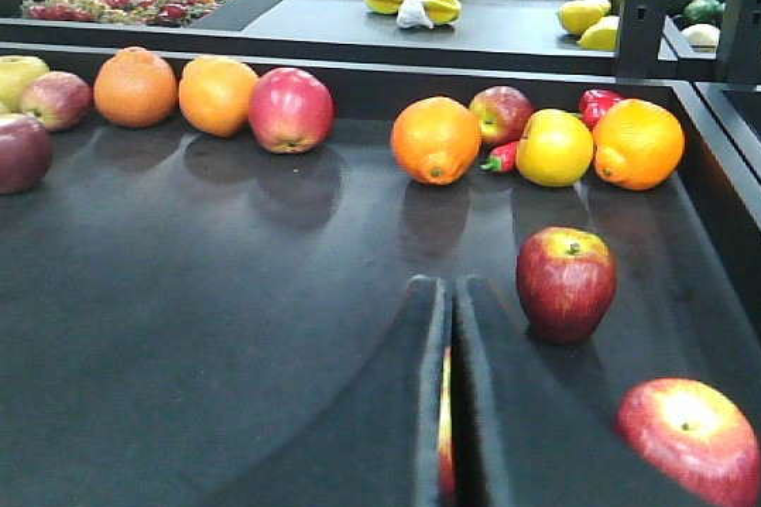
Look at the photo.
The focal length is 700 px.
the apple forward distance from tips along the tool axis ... 32 cm
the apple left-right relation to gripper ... Right
